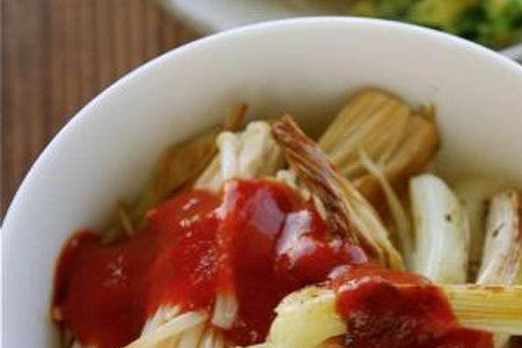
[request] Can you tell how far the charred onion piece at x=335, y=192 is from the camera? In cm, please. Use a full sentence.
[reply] Seen from the camera, the charred onion piece at x=335, y=192 lies at a depth of 40.7 cm.
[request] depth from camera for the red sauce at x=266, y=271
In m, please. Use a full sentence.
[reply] From the lens, the red sauce at x=266, y=271 is about 0.398 m away.
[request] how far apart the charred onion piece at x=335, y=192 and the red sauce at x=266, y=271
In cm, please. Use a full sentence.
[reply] The distance from the charred onion piece at x=335, y=192 to the red sauce at x=266, y=271 is 2.4 cm.
